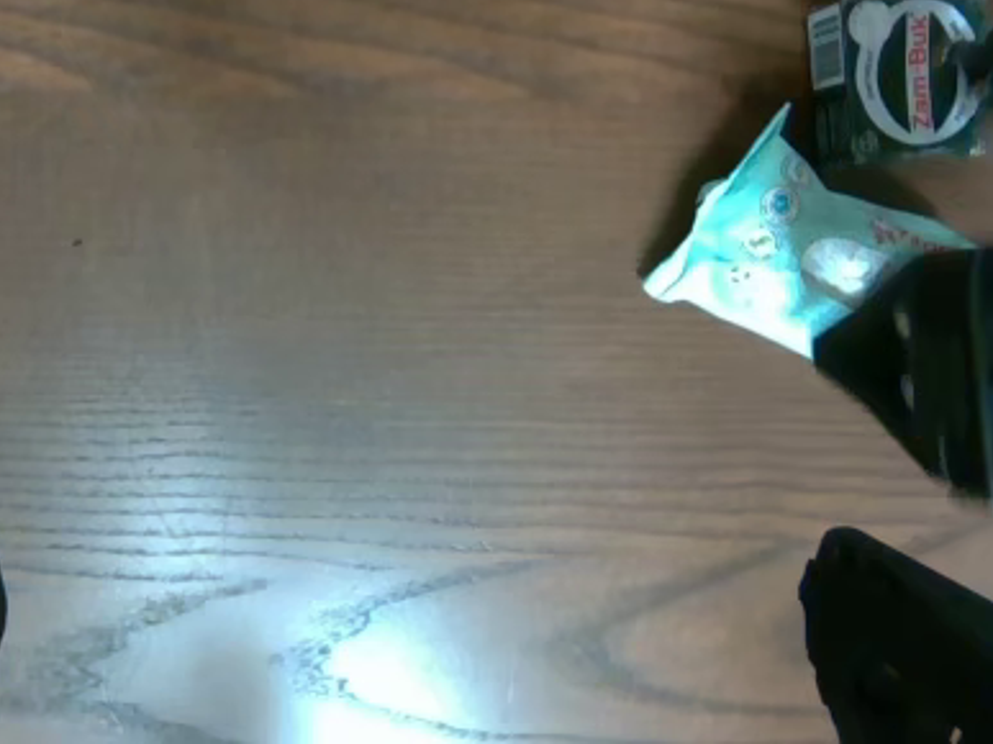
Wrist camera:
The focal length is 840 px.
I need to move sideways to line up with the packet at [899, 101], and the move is 19 cm to the right.
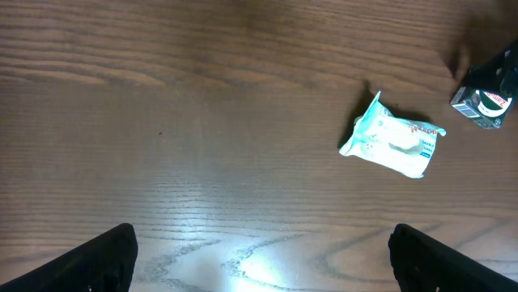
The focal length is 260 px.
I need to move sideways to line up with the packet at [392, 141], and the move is 15 cm to the right.
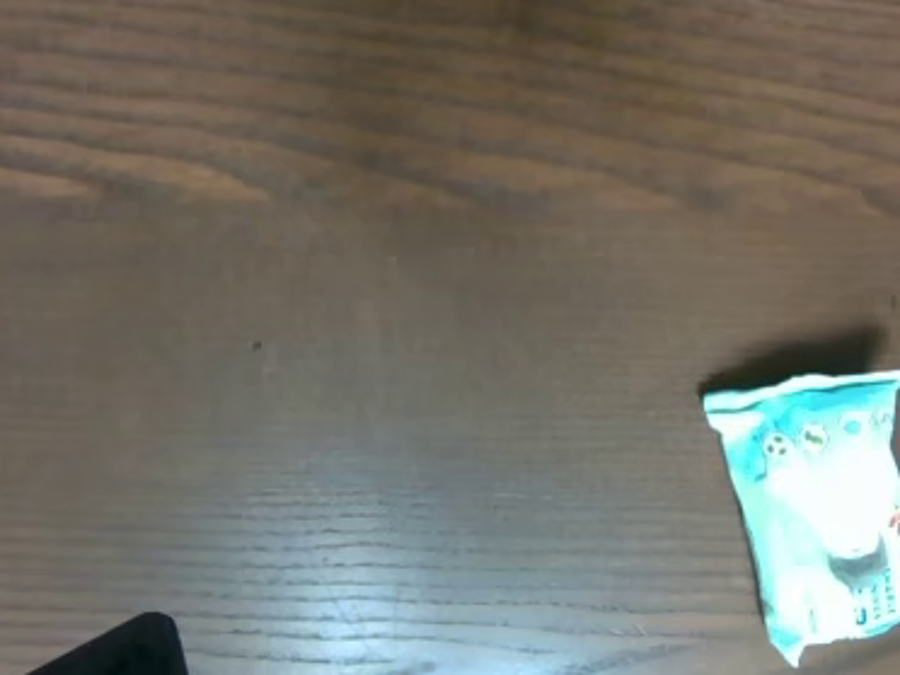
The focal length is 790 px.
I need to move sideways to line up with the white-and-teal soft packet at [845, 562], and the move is 12 cm to the right.
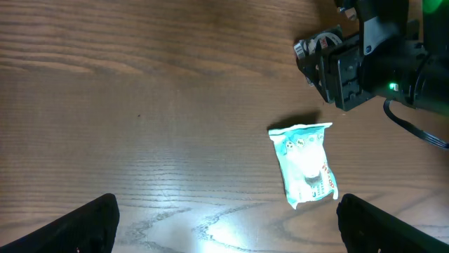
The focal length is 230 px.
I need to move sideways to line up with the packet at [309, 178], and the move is 12 cm to the right.
